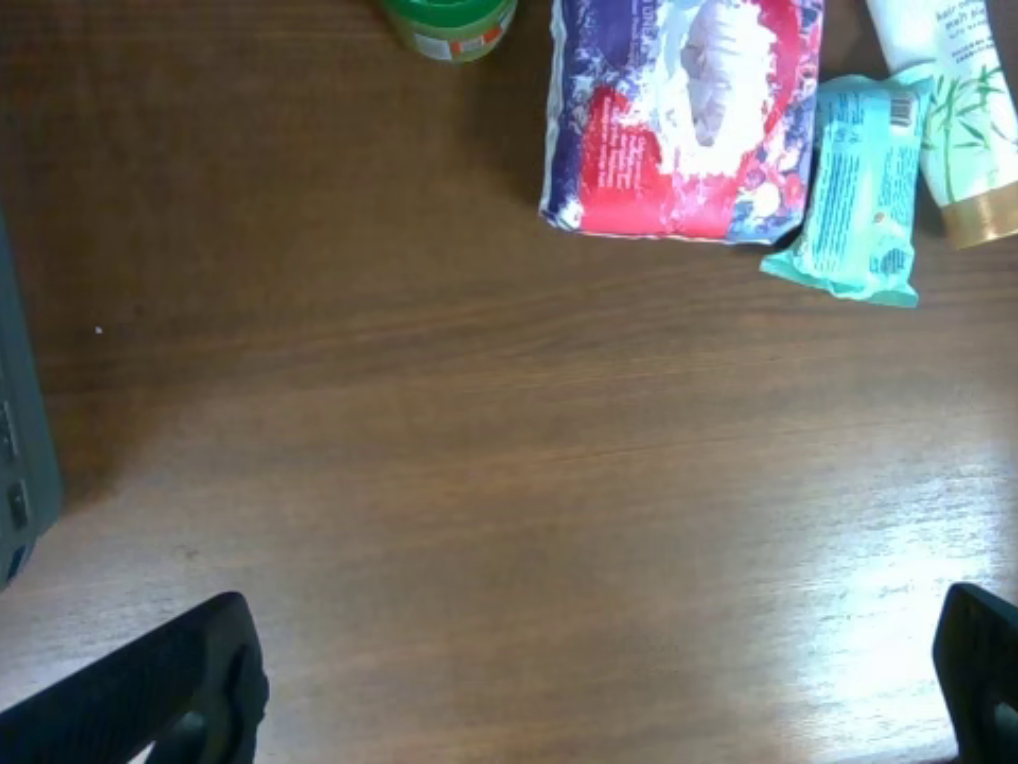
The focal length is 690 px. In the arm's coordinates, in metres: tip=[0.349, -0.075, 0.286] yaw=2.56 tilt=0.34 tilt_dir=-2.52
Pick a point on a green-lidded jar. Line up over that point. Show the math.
Green-lidded jar: at (452, 30)
Going straight down, the gripper lands at: (534, 370)
Error right in the image ≈ -0.037 m
Error up in the image ≈ 0.155 m
Image right, in the arm's axes = (cos(yaw), sin(yaw)) = (cos(2.56), sin(2.56)) = (-0.836, 0.549)
Image up, in the arm's axes = (-sin(yaw), cos(yaw)) = (-0.549, -0.836)
Move = error right × image right + error up × image up = -0.037 × (-0.836, 0.549) + 0.155 × (-0.549, -0.836) = (-0.054, -0.150) m
New position = tip + move = (0.349, -0.075) + (-0.054, -0.150) = (0.295, -0.225) m
Length of the move = √((-0.054)² + (-0.150)²) = 0.159 m
Lined up before moving (within 0.02 m)? 0.159 ≥ 0.02, so no
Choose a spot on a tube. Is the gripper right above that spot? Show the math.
Tube: at (997, 192)
Going straight down, the gripper lands at: (534, 370)
Error right in the image ≈ 0.238 m
Error up in the image ≈ 0.099 m
Image right, in the arm's axes = (cos(yaw), sin(yaw)) = (cos(2.56), sin(2.56)) = (-0.836, 0.549)
Image up, in the arm's axes = (-sin(yaw), cos(yaw)) = (-0.549, -0.836)
Move = error right × image right + error up × image up = 0.238 × (-0.836, 0.549) + 0.099 × (-0.549, -0.836) = (-0.253, 0.048) m
New position = tip + move = (0.349, -0.075) + (-0.253, 0.048) = (0.096, -0.027) m
Length of the move = √((-0.253)² + 0.048²) = 0.258 m
Lined up (within 0.02 m)? 0.258 ≥ 0.02, so no
